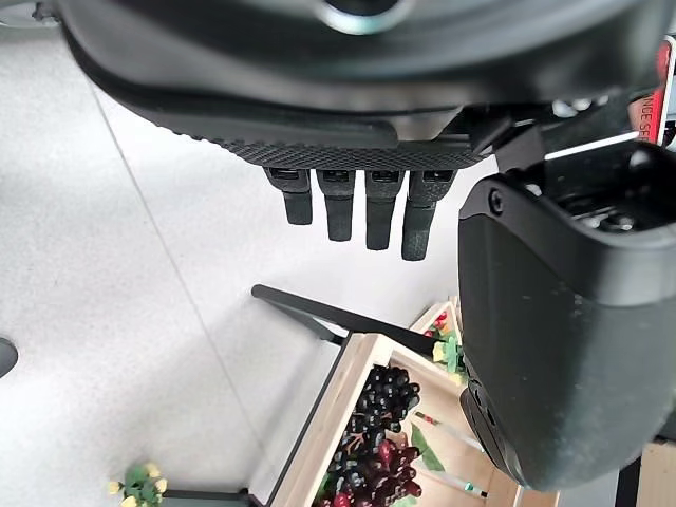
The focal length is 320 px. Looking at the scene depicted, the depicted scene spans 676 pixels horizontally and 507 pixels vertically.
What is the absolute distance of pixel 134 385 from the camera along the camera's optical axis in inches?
21.28

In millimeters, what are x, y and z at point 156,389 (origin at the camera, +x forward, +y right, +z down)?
(568, -352, 223)

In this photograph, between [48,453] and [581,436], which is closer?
[581,436]

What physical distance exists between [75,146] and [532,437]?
2.015 ft

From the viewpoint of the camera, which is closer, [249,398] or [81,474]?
[81,474]

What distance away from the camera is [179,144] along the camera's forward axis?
0.546 meters

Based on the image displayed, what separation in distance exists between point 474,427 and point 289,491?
0.384m

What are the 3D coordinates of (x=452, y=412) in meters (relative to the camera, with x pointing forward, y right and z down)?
(0.503, 0.155, 0.234)

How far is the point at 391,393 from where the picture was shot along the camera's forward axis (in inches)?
17.87

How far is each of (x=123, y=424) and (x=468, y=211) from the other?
679mm

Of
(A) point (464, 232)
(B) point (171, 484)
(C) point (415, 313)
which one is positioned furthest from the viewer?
(C) point (415, 313)

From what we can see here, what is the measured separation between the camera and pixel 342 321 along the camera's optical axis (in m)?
0.555

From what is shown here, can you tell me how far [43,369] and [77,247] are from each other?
0.182 m

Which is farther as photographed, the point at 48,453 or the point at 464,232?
the point at 48,453

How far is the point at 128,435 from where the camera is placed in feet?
1.779

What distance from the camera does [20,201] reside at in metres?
0.420

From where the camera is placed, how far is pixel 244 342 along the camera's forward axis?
0.691 metres

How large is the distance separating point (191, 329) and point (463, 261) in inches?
24.70

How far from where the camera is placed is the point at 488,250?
71mm

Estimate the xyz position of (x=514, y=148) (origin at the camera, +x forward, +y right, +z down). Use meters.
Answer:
(0.063, 0.032, -0.023)

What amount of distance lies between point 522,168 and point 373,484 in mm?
474

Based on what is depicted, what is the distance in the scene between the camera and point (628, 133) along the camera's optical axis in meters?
0.054

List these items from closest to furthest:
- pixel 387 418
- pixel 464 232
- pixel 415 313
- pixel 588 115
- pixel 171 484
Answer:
pixel 588 115, pixel 464 232, pixel 387 418, pixel 171 484, pixel 415 313
